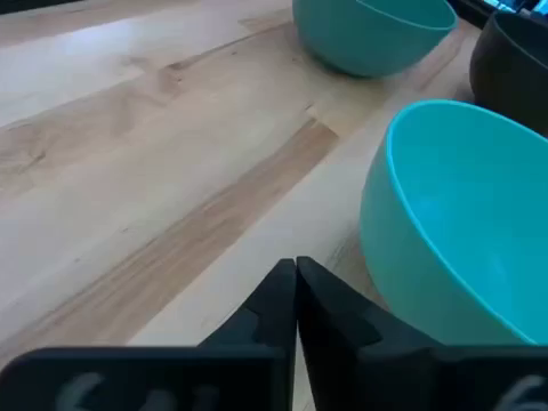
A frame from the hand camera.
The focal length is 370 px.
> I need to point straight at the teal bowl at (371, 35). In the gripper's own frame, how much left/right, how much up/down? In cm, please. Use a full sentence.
The sideways and vertical offset from the gripper's axis to the teal bowl at (371, 35) is 7.6cm to the right and 8.5cm up.
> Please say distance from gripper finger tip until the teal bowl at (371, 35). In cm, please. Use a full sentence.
The teal bowl at (371, 35) lies roughly 24.4cm from the fingertips.
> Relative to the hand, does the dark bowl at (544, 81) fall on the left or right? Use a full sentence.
To line up with the dark bowl at (544, 81), the gripper must shift right.
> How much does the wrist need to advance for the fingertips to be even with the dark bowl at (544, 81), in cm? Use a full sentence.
Along where the gripper points, the separation between its tips and the dark bowl at (544, 81) is 22.7cm.
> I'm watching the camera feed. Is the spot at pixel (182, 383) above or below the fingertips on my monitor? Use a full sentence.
The spot at pixel (182, 383) appears below the fingertips in the image.
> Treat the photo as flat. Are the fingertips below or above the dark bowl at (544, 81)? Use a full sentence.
In the photo, the fingertips are below the dark bowl at (544, 81).
